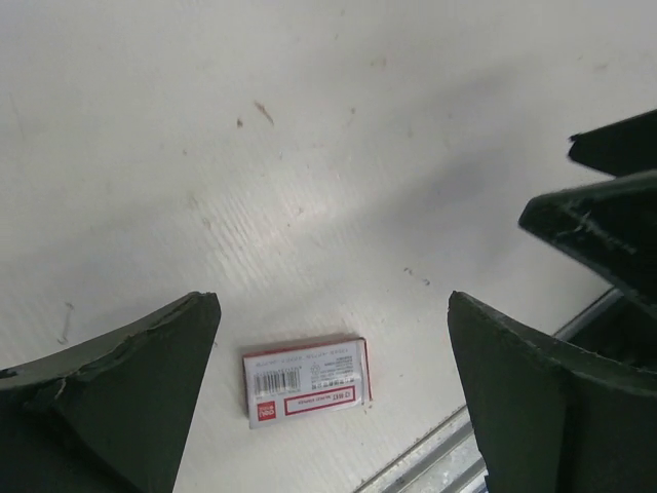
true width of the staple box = 4 cm.
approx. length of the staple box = 7 cm.
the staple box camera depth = 23 cm.
